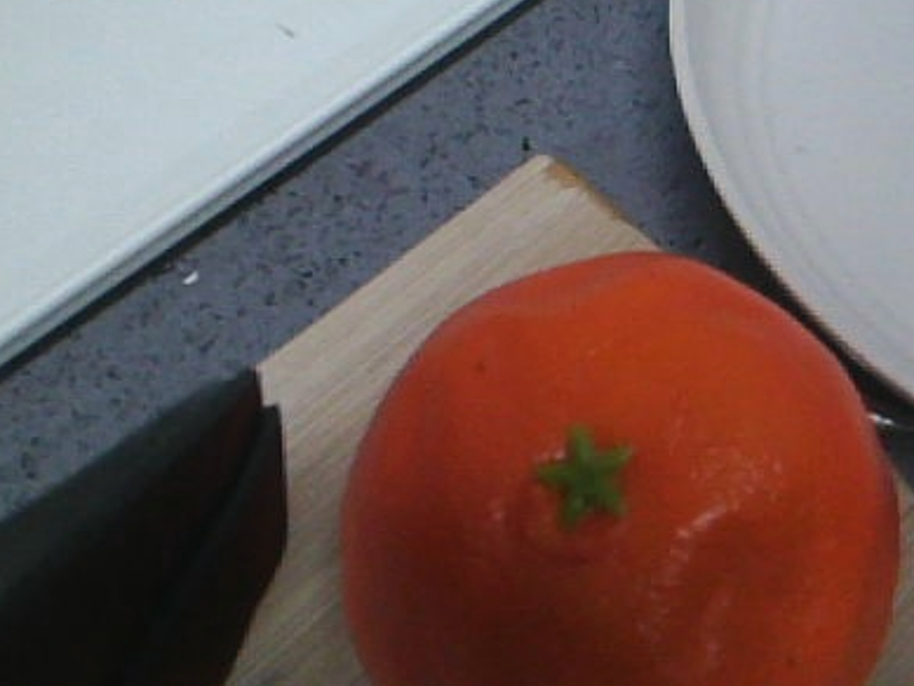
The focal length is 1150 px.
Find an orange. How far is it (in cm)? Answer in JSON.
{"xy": [621, 529], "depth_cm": 12.4}
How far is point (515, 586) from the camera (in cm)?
12.3
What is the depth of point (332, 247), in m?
0.223
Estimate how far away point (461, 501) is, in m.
0.128
